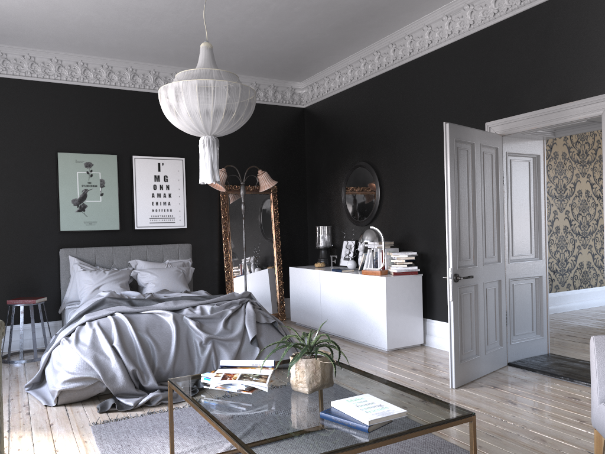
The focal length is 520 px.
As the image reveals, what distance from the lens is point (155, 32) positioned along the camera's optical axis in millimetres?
6370

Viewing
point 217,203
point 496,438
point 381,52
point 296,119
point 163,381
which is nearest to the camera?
point 496,438

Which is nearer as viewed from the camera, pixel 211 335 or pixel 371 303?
pixel 211 335

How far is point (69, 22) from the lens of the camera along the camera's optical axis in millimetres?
6013

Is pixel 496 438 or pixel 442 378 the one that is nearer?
pixel 496 438

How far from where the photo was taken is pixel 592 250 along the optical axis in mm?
8976

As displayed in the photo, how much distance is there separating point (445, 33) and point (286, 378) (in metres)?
4.52

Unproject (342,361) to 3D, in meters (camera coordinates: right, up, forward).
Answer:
(0.44, -1.36, 5.76)

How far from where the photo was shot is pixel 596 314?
8.20 meters

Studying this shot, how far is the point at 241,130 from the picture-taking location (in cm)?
834

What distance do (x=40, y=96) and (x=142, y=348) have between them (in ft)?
13.6

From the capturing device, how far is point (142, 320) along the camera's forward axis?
16.6ft

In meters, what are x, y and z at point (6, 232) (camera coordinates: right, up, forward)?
(-3.82, 0.06, 6.75)

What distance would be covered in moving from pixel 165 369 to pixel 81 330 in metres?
0.88

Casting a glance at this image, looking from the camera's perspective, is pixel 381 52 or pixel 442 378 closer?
pixel 442 378

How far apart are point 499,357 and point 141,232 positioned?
5.06m

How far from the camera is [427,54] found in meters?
6.27

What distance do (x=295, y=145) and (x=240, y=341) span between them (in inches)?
176

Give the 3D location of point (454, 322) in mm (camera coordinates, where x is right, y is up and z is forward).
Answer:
(1355, -757, 4667)

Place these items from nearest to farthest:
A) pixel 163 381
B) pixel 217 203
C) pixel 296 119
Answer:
pixel 163 381 → pixel 217 203 → pixel 296 119

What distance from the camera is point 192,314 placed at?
534 cm

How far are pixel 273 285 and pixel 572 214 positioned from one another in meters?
5.10

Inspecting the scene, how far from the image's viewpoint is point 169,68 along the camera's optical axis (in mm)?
7686
